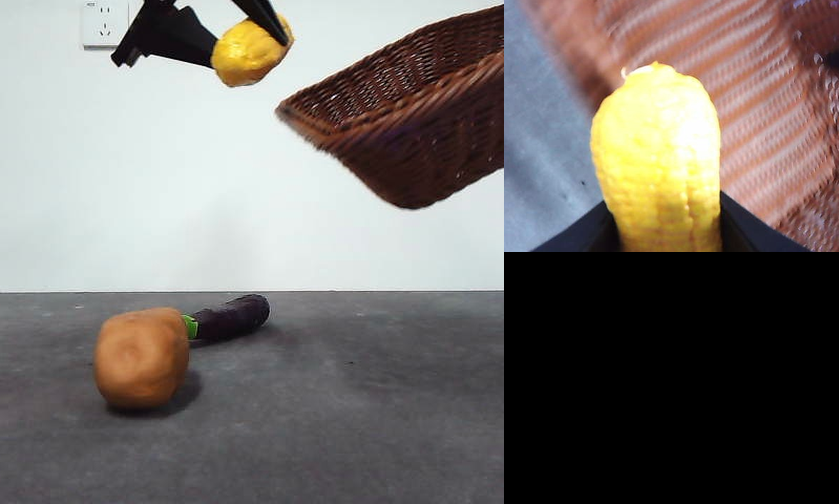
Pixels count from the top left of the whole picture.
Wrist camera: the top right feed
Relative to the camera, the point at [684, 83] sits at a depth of 101 millimetres.
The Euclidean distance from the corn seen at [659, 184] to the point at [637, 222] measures 16 millimetres.
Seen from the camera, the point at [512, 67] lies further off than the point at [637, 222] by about 269 millimetres.
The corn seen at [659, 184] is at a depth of 95 millimetres.
